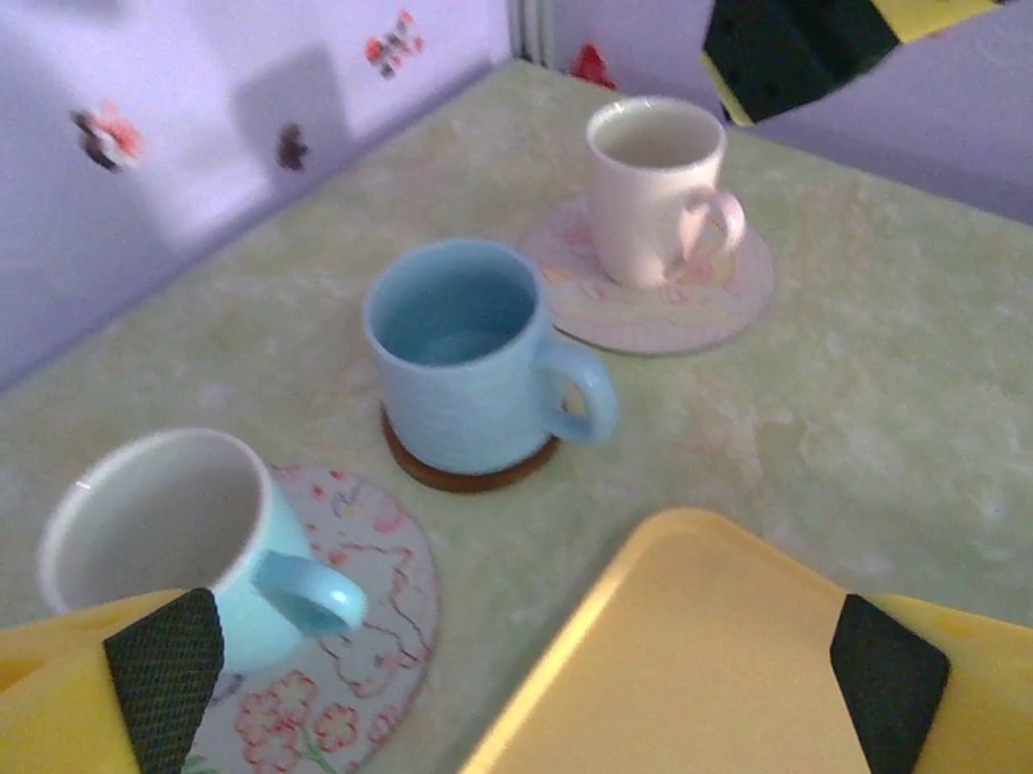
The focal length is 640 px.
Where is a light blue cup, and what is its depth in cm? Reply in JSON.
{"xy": [160, 549], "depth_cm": 27.2}
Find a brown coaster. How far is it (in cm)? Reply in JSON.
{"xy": [470, 482], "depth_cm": 34.8}
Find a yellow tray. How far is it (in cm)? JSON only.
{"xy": [725, 645], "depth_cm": 29.3}
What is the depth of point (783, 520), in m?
0.333
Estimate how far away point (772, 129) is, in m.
0.611
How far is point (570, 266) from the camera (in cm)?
46.0
